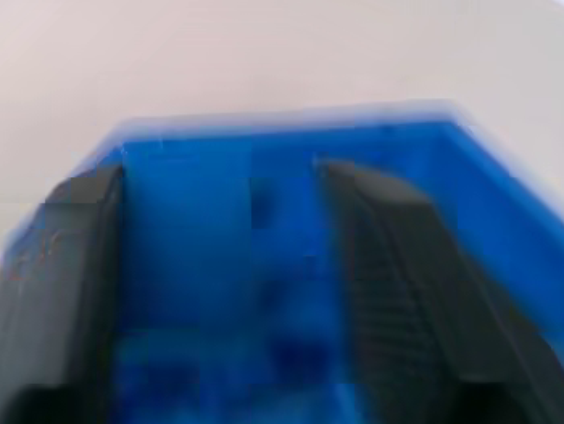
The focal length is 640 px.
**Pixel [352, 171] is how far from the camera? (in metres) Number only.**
0.088

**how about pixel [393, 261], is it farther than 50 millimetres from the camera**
yes

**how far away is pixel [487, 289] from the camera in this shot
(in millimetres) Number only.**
69

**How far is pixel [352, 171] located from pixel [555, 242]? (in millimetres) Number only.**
164

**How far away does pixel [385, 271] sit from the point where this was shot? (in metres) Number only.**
0.072

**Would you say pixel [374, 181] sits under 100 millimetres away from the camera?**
yes

